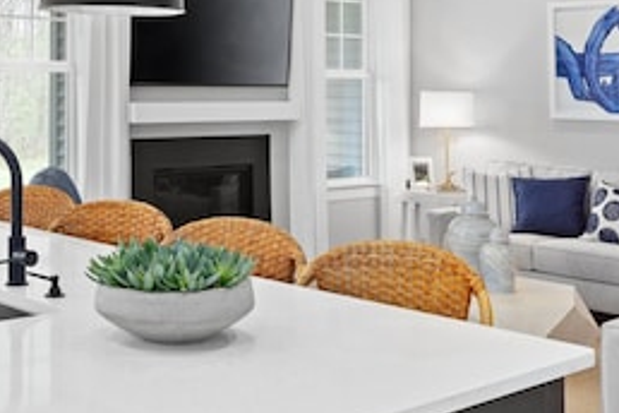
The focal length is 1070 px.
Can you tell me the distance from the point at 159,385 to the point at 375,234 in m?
6.67

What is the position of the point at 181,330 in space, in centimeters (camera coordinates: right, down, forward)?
(-23, 22, 187)

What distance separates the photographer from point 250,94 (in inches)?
285

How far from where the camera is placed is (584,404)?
15.9 feet

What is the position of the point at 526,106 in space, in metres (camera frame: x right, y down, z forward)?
(1.49, -0.69, 7.73)

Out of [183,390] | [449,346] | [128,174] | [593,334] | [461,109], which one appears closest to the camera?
[183,390]

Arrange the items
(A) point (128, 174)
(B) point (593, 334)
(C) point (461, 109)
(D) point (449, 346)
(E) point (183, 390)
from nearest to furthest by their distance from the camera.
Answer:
1. (E) point (183, 390)
2. (D) point (449, 346)
3. (B) point (593, 334)
4. (A) point (128, 174)
5. (C) point (461, 109)

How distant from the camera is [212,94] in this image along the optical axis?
7004 mm

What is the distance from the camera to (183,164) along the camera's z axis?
268 inches

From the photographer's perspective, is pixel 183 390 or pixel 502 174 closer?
pixel 183 390

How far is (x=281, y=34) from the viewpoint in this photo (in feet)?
24.0

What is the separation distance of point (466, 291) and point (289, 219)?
490cm

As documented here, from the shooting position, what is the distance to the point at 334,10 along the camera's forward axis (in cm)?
802

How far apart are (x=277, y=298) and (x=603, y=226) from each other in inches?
182

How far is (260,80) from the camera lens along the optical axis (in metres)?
7.22

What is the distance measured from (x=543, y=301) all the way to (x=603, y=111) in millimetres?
2838

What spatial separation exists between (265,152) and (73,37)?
1765mm

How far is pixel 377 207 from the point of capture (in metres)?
8.31

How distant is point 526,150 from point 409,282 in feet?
17.3

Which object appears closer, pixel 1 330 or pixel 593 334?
pixel 1 330

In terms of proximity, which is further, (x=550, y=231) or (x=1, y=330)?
(x=550, y=231)

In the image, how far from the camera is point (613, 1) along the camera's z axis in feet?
23.8

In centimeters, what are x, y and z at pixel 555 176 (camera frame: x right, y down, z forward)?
(157, -19, 719)
